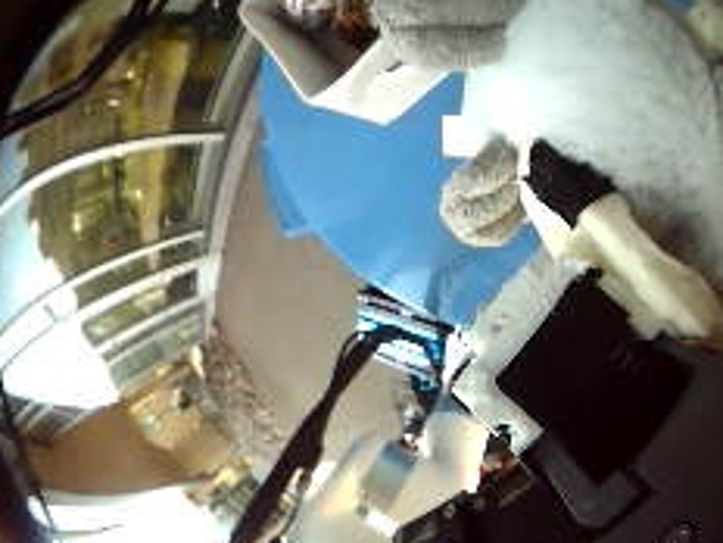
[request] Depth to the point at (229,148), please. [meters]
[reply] About 1.64 meters from the camera.
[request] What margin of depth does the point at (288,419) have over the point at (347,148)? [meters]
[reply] Roughly 3.07 meters.
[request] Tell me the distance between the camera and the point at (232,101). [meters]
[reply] I'd estimate 1.39 meters.
